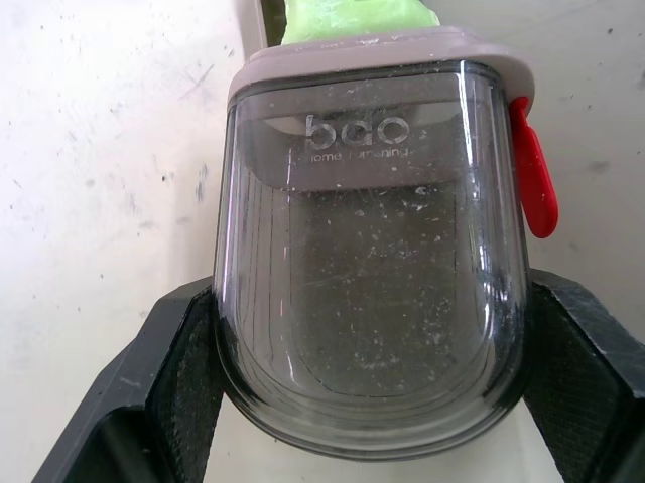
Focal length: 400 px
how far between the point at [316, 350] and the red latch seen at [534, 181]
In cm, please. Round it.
6
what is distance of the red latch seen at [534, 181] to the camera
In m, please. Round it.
0.08
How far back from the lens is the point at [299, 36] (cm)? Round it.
10
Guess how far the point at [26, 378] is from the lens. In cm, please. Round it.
11
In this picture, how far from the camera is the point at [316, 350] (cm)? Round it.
8
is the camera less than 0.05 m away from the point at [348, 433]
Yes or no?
No.
